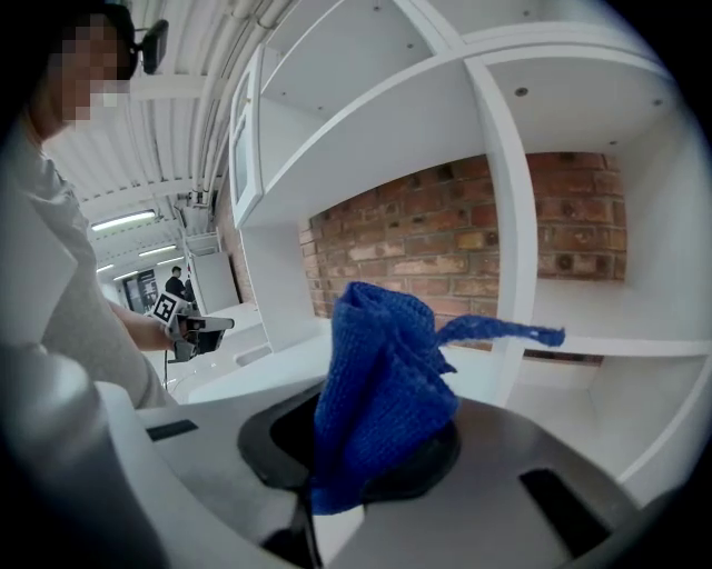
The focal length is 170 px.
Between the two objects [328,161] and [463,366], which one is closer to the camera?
[328,161]

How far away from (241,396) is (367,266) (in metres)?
0.577

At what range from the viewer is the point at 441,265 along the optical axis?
41.5 centimetres

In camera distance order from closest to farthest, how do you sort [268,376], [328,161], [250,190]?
[328,161] → [250,190] → [268,376]

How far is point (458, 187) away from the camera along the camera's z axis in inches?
12.89

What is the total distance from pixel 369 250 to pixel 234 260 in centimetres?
220.0

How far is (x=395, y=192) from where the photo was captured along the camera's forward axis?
17.23 inches

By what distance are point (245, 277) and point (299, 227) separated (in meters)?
1.388

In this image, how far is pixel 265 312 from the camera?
1.979 feet

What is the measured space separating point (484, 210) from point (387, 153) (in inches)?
9.95

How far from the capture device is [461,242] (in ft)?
1.199

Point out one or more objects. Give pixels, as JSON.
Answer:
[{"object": "cloth", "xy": [378, 388]}]

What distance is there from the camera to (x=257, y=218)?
18.65 inches

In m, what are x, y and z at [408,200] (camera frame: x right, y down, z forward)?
(0.147, -0.248, 0.421)

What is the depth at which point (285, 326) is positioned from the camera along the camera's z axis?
0.665 meters

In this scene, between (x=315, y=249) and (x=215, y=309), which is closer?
(x=315, y=249)

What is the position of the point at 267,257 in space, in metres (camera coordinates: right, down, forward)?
(-0.341, -0.127, 0.602)

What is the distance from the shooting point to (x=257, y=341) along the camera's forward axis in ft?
3.559
